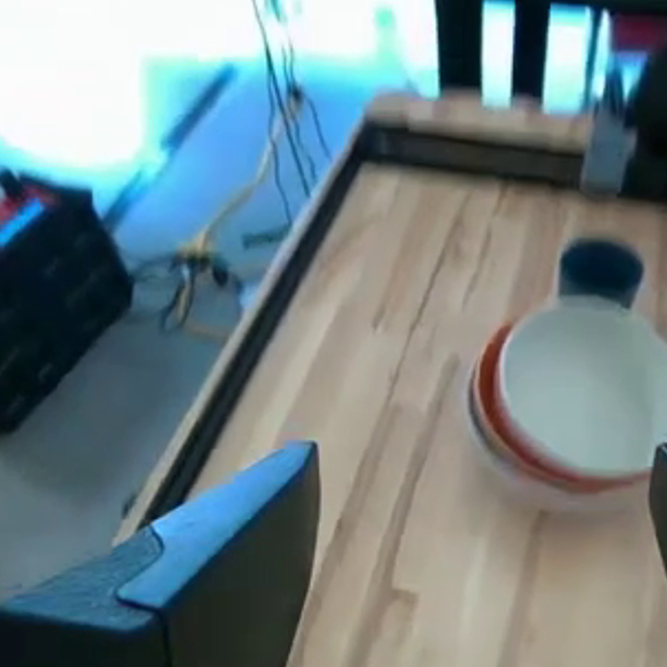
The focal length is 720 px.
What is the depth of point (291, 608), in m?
0.09
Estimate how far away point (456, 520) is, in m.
0.62
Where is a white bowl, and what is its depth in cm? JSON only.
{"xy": [593, 381], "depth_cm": 58.2}
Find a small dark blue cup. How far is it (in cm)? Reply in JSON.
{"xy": [602, 267], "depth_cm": 62.6}
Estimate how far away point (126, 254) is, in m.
2.12
